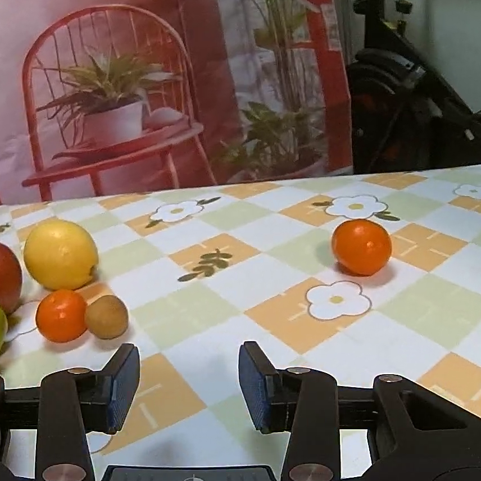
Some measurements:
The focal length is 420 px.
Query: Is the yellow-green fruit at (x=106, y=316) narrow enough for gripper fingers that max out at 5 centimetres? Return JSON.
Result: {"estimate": true}
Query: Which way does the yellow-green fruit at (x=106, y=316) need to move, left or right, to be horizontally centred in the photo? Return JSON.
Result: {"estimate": "right"}
